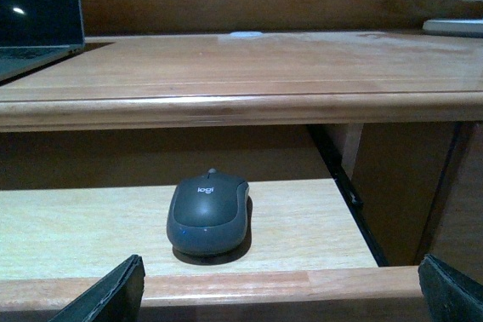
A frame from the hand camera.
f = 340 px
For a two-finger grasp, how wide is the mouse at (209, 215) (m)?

Roughly 0.055 m

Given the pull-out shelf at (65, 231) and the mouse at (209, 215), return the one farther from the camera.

The pull-out shelf

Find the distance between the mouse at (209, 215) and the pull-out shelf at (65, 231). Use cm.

Roughly 12.4 cm

